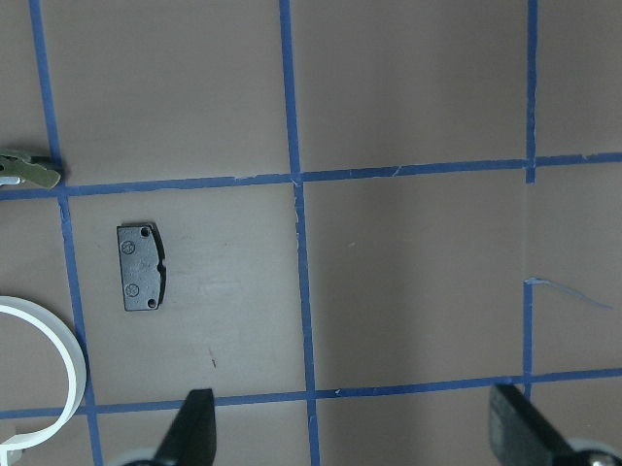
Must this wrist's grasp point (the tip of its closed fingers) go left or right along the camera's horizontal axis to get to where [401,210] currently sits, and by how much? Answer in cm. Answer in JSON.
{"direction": "right", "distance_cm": 8.0}

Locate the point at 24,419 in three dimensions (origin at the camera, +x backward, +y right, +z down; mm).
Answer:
(-492, -317, 204)

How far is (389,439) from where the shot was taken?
509 mm

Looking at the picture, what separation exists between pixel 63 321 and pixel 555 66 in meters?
0.574

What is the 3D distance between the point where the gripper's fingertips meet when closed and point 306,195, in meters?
0.321

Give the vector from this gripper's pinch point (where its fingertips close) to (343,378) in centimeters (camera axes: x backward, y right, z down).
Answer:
(-33.6, 2.1, 10.1)

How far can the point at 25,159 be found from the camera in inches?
16.59

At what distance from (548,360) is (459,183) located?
0.736 feet

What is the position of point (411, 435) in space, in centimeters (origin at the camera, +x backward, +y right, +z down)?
(-50.9, 11.1, 22.7)

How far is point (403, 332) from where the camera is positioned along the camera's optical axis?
49.1cm

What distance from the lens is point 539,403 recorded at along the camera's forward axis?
0.507m

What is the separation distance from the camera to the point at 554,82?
456 mm

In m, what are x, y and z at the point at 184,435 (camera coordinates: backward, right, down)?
(-0.117, -0.033, 0.052)

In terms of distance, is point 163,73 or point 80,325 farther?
point 80,325

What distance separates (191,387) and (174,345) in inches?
2.05

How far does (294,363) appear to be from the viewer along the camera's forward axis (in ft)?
1.615

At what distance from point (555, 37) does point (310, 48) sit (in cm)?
24.5

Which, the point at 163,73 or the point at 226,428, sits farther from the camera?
the point at 226,428

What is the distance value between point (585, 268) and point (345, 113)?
1.010 ft

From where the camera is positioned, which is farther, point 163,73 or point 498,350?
point 498,350

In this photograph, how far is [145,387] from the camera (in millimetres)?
491

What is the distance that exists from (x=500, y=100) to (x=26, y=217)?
0.497m

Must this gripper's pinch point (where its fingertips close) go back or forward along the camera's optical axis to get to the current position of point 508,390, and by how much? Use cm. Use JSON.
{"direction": "back", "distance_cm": 2.3}

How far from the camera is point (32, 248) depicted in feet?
1.526

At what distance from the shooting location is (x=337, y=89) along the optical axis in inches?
17.75
